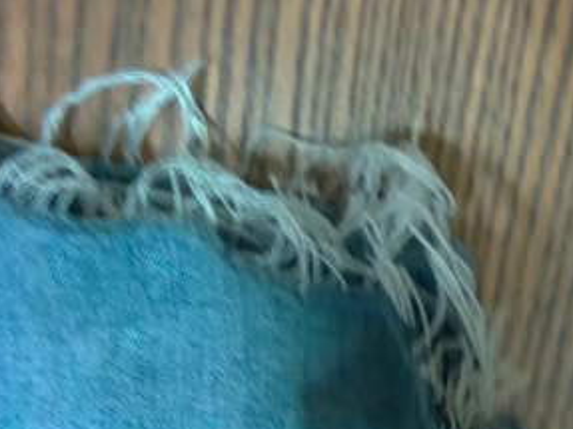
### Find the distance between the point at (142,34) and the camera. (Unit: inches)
4.7 in

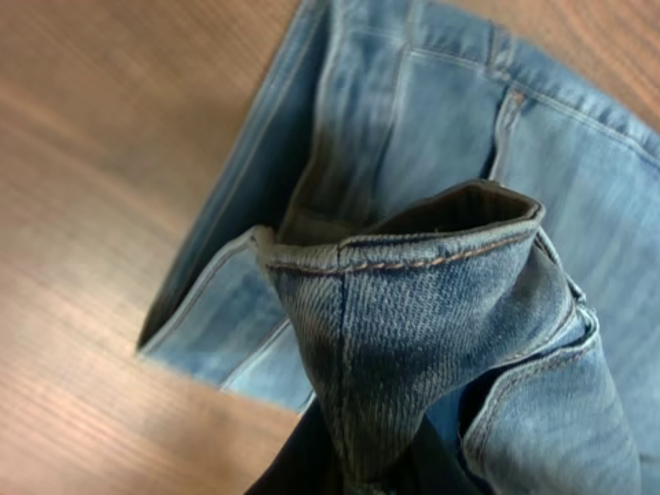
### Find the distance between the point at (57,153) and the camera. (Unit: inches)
8.3 in

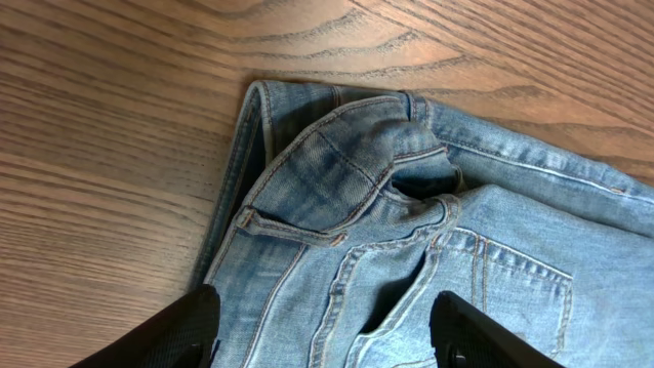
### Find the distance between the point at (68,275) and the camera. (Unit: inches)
7.7 in

